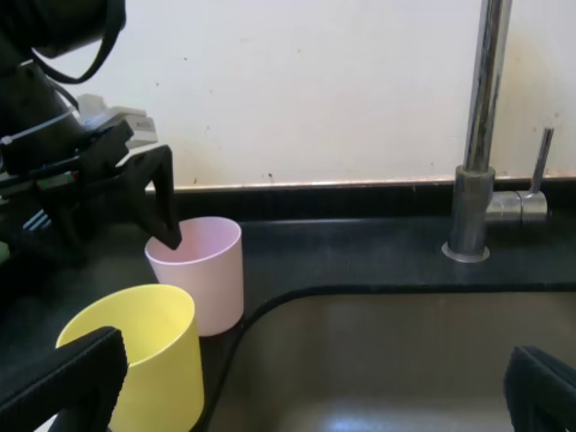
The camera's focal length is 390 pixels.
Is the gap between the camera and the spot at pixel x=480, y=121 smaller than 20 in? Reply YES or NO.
YES

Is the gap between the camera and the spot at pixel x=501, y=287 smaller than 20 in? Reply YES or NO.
YES

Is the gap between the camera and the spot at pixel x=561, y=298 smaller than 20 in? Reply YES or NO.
YES

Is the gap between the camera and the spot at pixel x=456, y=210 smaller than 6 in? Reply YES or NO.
NO

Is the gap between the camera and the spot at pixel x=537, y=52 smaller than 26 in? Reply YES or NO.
YES

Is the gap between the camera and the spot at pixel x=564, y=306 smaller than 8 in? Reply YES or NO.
NO

